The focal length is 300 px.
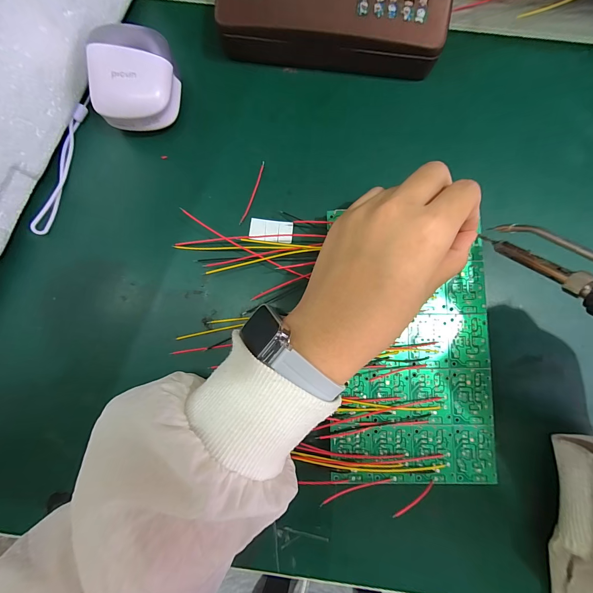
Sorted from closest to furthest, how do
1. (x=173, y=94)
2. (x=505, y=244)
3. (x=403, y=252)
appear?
(x=403, y=252), (x=505, y=244), (x=173, y=94)

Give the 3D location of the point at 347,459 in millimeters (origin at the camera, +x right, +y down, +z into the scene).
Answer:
(32, 102, 188)

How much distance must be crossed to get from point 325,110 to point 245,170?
2.93 inches

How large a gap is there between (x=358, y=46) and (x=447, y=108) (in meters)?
0.076

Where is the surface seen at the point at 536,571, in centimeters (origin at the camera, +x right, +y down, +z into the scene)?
(15.6, 17.9, 19.4)

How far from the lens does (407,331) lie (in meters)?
0.195

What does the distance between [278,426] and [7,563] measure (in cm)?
14.8

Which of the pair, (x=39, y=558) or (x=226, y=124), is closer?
(x=39, y=558)

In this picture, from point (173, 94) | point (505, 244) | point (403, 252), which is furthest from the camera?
point (173, 94)

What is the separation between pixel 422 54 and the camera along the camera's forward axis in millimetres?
200

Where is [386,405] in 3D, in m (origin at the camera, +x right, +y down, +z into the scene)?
(0.058, 0.070, 0.190)

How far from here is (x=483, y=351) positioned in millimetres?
192

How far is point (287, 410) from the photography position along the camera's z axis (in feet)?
0.477

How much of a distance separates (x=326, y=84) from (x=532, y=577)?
36.6 centimetres

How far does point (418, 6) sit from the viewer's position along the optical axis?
0.623 feet

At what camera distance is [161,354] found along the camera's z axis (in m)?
0.207

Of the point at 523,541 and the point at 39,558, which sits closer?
the point at 39,558

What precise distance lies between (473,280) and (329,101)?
16.5cm

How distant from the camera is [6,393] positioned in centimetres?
20.7

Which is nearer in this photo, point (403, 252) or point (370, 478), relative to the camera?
point (403, 252)

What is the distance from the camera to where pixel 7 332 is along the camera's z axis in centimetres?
21.1

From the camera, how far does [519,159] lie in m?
0.215

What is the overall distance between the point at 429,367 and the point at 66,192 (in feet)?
0.926
